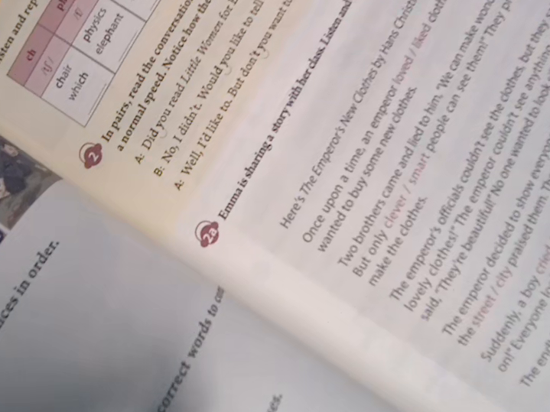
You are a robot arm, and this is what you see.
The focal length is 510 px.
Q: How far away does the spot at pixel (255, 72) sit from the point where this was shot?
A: 174 mm
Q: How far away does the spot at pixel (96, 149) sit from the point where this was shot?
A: 166 mm
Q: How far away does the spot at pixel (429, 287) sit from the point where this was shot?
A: 185 mm
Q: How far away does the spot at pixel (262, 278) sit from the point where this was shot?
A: 176 mm
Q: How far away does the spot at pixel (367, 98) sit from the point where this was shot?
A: 180 mm
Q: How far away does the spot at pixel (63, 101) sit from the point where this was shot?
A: 164 mm
